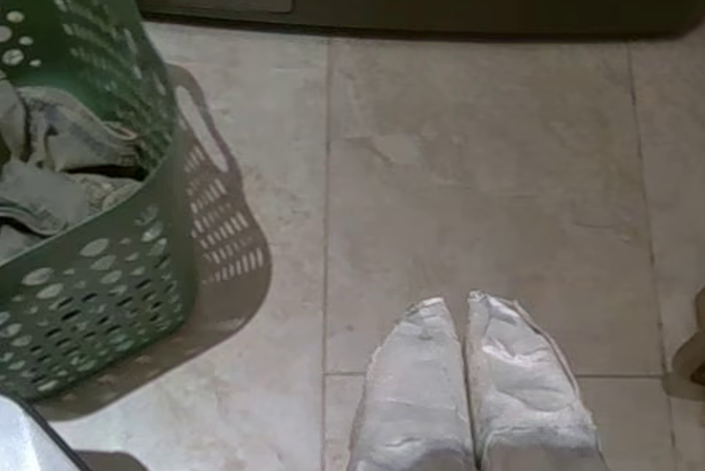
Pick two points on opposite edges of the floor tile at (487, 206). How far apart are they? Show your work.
True span ≈ 32.0 cm
Opposite edges: (330, 205), (642, 208)
Span in pixels = √((642 − 330)² + (208 − 205)²) = 312 px
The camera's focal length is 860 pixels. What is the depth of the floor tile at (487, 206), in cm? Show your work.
Depth = focal length × true span / span in pixels = 860 × 32.0 / 312 = 88.2 cm
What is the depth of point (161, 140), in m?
0.652
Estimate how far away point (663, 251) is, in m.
0.864
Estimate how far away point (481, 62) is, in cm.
92.0
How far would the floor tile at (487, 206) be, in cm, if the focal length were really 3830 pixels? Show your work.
Depth = focal length × true span / span in pixels = 3830 × 32.0 / 312 = 392.8 cm
